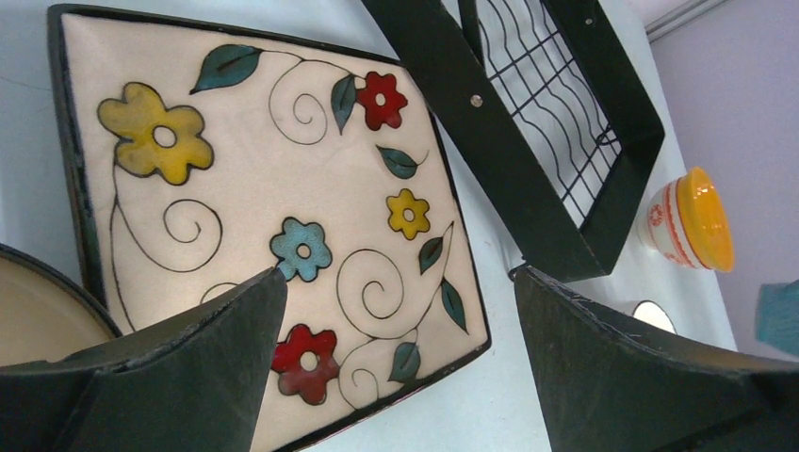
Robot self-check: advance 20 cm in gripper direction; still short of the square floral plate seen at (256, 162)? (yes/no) no
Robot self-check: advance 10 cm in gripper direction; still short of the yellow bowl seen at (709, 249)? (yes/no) yes
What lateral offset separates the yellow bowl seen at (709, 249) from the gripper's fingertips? 334 mm to the right
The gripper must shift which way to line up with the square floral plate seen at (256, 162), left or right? left
